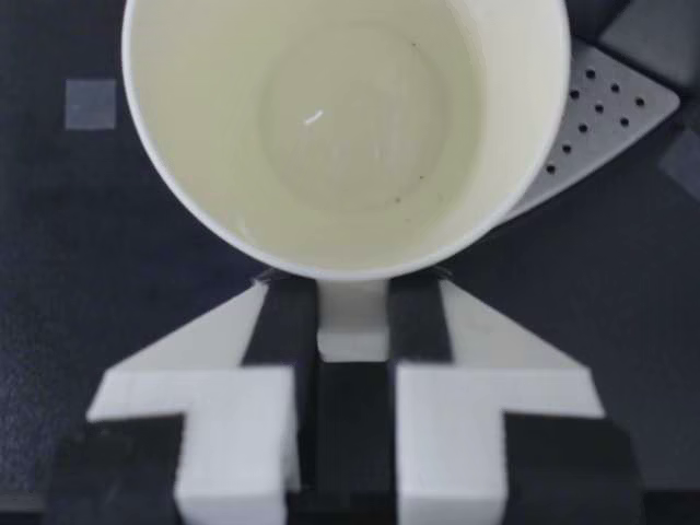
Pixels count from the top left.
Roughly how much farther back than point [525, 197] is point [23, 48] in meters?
0.034 metres
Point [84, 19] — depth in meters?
0.261 metres
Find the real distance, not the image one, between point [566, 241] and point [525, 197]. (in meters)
0.042 metres
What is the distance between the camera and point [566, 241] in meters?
0.259 metres
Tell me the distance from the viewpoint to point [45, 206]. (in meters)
0.257 metres
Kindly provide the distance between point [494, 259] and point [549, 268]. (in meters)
0.021 metres
